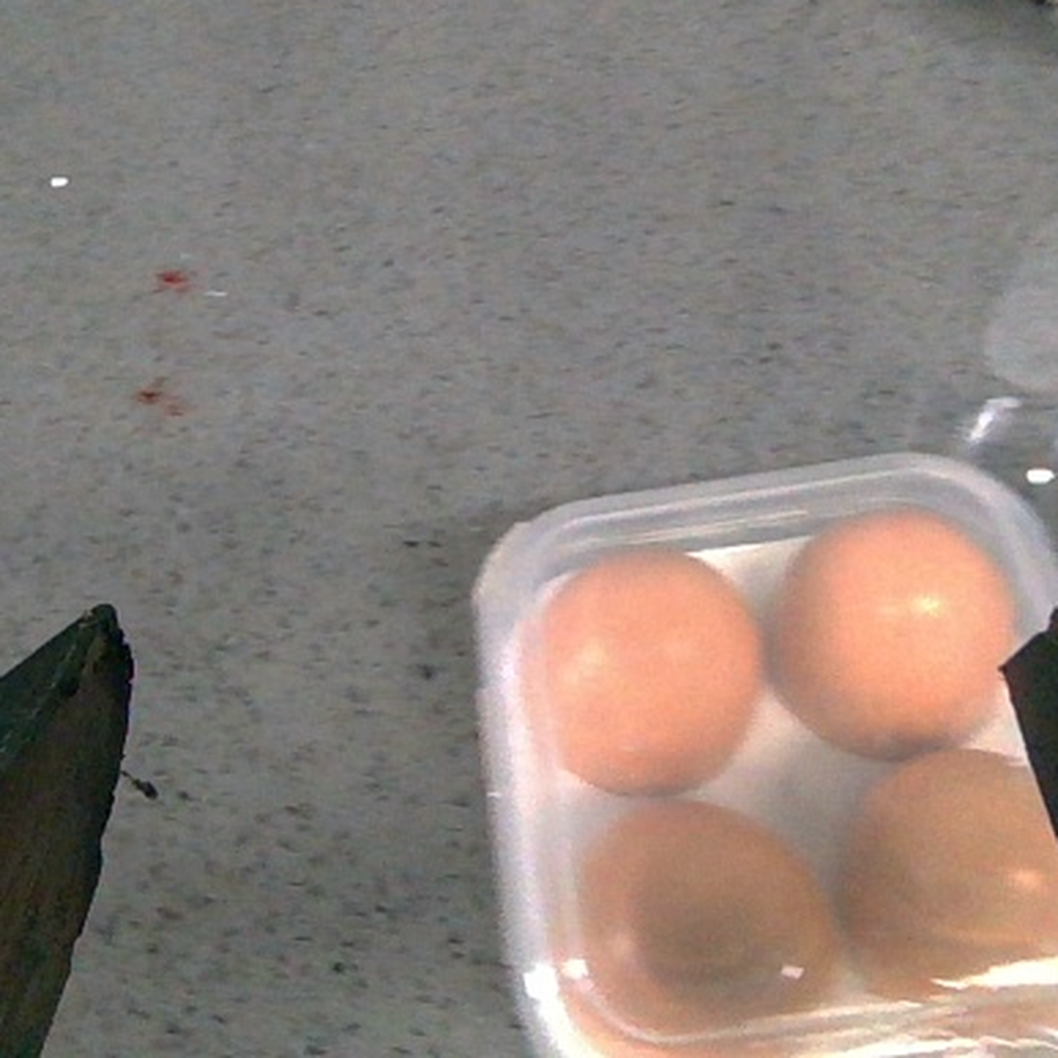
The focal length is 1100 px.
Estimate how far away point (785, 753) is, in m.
0.181
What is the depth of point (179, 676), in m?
0.247
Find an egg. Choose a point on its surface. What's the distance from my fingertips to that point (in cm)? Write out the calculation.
Where the fingertips would meet: at (562, 649), depth ≈ 10.2 cm
Egg: at (892, 621), depth ≈ 17.8 cm
Ahead = object depth − fingertip depth = 17.8 − 10.2 = 7.6 cm
Right of the fingertips ≈ 6.1 cm
Down from the fingertips ≈ 1.2 cm
Distance = √(ahead² + right² + down²) = √(7.6² + 6.1² + 1.2²) = 9.8 cm
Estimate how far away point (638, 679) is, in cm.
17.7
